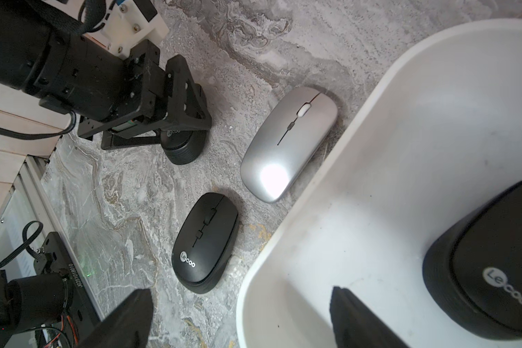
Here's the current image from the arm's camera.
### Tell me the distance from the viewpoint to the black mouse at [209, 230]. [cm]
The black mouse at [209, 230] sits 22.8 centimeters from the camera.

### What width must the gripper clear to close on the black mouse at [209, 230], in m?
The width of the black mouse at [209, 230] is 0.058 meters.

